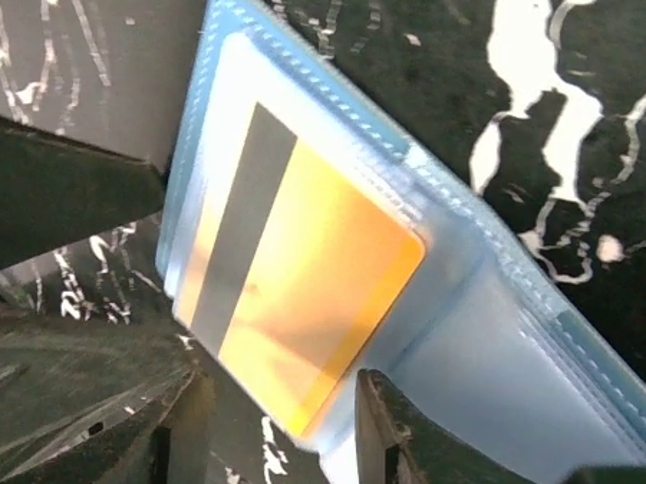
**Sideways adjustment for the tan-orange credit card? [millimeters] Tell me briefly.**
6 millimetres to the right, approximately.

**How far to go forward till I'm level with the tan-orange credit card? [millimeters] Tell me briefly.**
23 millimetres along the approach axis.

